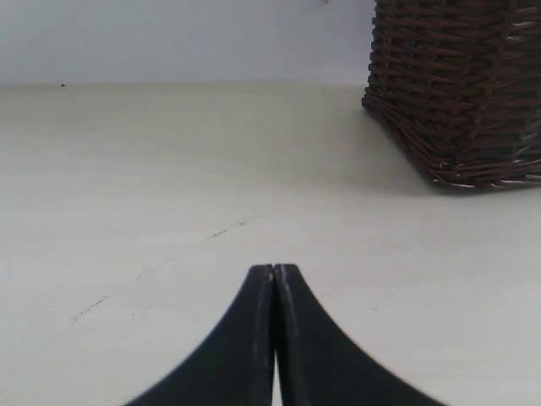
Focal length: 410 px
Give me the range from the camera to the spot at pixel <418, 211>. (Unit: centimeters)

The range from the camera to the spot at pixel <418, 211> is 40.7 centimeters.

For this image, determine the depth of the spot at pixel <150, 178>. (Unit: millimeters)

From the lens, the spot at pixel <150, 178> is about 439 millimeters away.

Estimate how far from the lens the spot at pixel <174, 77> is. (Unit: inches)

The camera is separated from the spot at pixel <174, 77> by 25.9 inches.

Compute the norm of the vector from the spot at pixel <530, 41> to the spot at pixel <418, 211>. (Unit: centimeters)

Measured point to point, the spot at pixel <530, 41> and the spot at pixel <418, 211> are 17.1 centimeters apart.

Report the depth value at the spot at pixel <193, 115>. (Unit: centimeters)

The z-distance from the camera to the spot at pixel <193, 115> is 56.4 centimeters.

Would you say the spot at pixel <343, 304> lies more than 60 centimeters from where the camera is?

No.

